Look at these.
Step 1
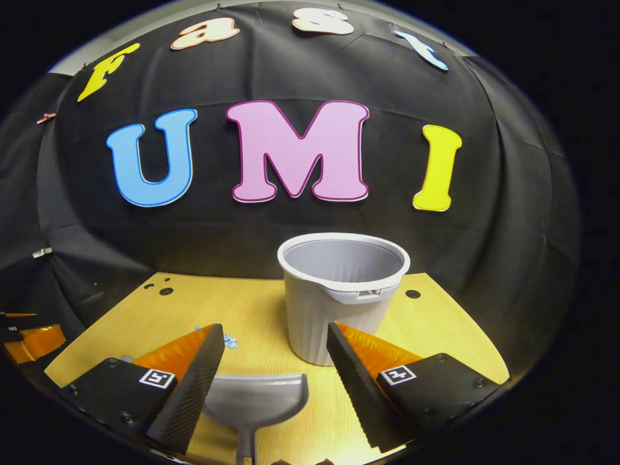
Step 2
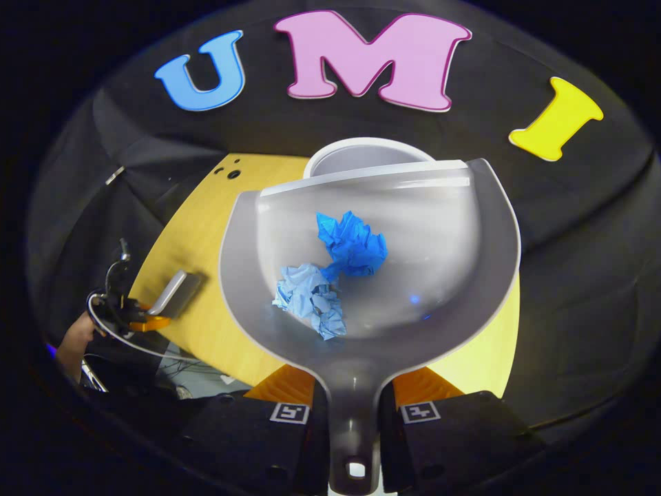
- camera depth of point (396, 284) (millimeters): 141
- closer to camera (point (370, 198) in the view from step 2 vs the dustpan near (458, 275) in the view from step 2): dustpan near (458, 275) in the view from step 2
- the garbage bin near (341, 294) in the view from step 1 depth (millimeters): 230
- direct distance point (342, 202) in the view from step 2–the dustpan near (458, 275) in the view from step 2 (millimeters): 102
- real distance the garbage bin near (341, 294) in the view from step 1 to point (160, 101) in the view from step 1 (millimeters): 709
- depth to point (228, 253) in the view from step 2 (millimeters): 147
